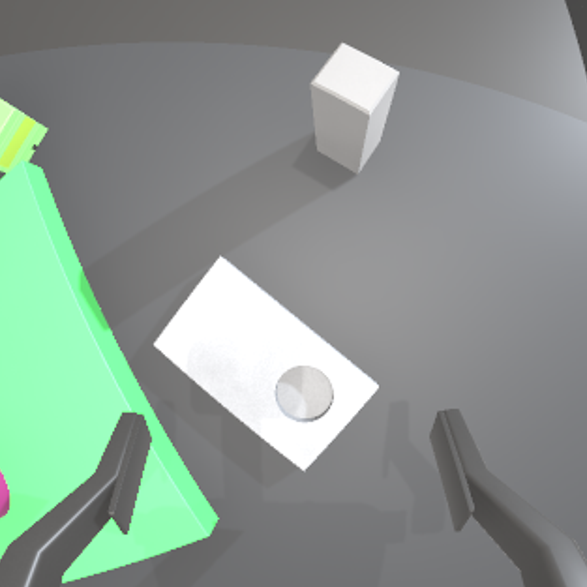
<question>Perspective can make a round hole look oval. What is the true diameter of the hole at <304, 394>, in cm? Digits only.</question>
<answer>2.1</answer>
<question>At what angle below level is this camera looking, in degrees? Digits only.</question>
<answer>85</answer>
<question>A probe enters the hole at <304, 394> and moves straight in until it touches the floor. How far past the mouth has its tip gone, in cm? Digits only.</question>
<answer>0.6</answer>
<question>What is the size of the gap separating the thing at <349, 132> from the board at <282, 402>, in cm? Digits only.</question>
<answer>5.5</answer>
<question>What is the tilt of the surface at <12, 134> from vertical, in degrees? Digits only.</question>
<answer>1</answer>
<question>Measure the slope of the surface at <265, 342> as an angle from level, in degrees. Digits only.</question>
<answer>0</answer>
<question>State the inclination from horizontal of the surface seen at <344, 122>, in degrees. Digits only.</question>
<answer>90</answer>
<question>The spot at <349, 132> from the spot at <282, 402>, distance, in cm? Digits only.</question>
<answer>9.8</answer>
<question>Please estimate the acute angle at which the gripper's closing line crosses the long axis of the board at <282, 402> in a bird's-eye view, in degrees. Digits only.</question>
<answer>40</answer>
